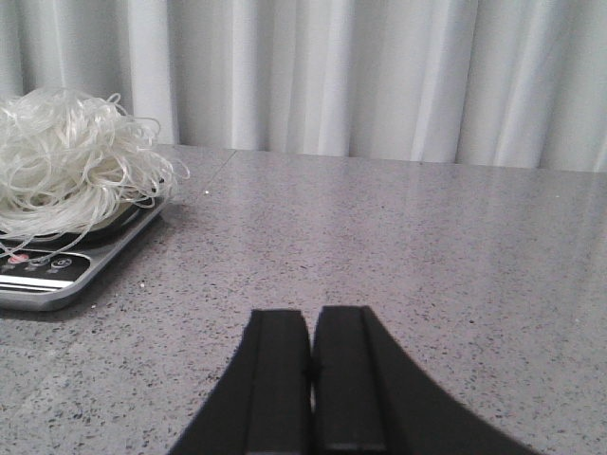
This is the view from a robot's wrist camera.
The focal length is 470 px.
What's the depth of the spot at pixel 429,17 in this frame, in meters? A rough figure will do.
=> It's roughly 0.63 meters from the lens.
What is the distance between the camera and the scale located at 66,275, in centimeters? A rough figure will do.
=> 30 centimeters from the camera.
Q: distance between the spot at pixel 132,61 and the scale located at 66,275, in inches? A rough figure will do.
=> Roughly 19 inches.
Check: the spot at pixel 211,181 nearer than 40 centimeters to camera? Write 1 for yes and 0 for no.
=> 0
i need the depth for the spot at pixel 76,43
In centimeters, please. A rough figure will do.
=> 67 centimeters.
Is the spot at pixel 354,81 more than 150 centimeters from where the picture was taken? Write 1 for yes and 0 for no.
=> 0
